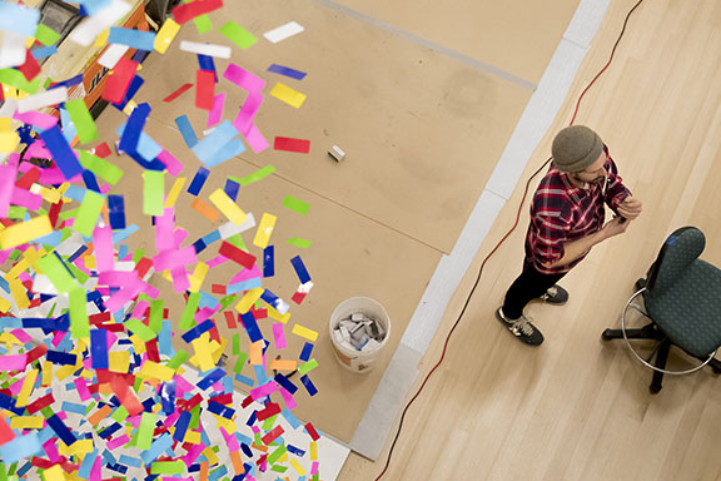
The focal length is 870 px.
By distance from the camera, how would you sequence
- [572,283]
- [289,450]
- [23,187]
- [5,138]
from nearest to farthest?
1. [5,138]
2. [23,187]
3. [289,450]
4. [572,283]

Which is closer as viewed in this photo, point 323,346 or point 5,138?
point 5,138

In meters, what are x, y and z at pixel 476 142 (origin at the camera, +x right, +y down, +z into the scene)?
(0.50, -0.43, 3.83)

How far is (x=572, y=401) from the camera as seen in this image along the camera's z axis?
3.48 m

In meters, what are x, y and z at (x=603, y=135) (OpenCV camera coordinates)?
(1.06, -0.46, 3.95)

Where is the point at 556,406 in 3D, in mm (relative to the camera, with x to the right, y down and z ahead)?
(744, 633, 3470)

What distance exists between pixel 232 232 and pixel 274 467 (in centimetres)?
103

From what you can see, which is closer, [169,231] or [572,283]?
[169,231]

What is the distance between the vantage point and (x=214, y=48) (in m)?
2.05

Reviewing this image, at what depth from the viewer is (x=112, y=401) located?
2.51 metres

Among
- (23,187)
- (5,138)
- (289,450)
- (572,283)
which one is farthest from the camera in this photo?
(572,283)

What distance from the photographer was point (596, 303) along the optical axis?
3645mm

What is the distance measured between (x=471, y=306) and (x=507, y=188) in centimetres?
55

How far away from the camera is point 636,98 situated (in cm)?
403

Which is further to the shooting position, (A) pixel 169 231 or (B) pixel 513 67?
(B) pixel 513 67

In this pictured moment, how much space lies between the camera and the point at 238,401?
10.3 ft

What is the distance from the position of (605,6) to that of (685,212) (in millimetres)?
1060

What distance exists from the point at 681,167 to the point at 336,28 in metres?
1.62

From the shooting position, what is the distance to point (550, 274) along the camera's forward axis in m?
3.06

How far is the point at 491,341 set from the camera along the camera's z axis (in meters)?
3.54

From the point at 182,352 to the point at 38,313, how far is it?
33.1 inches

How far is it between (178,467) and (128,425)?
242 mm

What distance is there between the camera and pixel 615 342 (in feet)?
11.8
